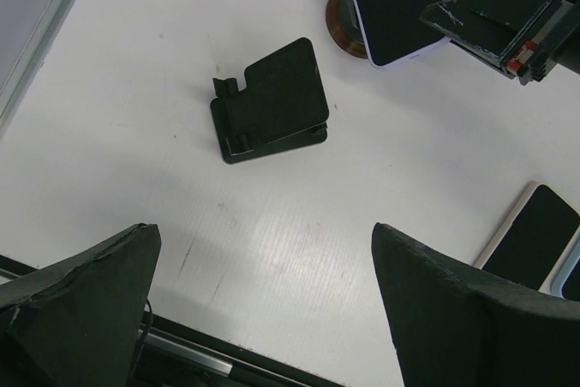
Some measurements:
Query: How far is the phone laterally from where the fingertips are?
Result: right: 11.7 cm
Query: What's the approach-axis offset to the phone from the fingertips?
Result: 24.9 cm
Query: What is the depth value of the black folding stand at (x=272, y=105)?
Result: 30.8 cm
